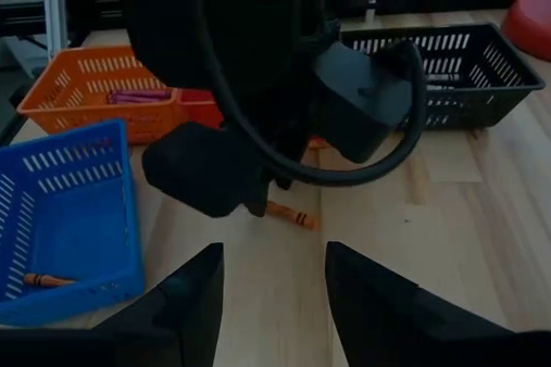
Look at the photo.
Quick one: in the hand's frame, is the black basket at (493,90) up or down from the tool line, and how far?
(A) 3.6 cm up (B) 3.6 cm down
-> A
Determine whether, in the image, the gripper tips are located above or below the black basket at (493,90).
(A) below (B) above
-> A
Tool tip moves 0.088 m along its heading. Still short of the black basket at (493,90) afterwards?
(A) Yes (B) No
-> A
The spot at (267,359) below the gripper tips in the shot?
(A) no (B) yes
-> B
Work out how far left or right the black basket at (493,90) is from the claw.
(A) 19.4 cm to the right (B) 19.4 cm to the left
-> A
